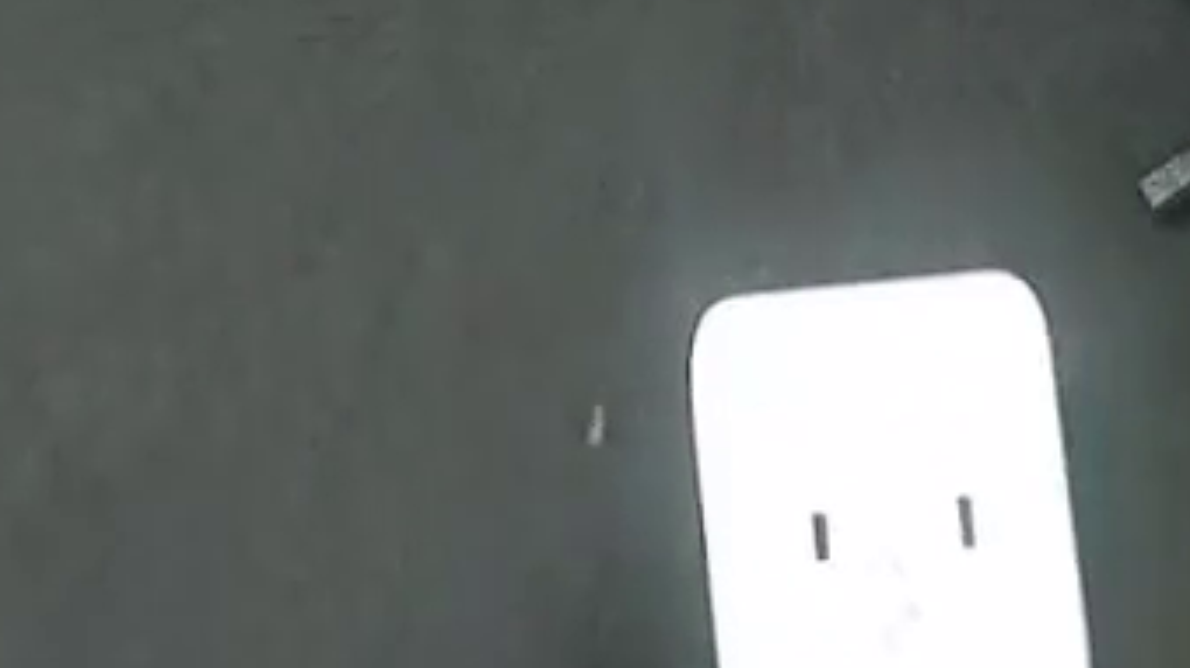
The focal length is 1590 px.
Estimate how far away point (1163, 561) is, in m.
0.141
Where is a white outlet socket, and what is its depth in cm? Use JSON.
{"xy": [894, 589], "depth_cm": 12.2}
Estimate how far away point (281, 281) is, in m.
0.145
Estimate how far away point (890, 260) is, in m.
0.145
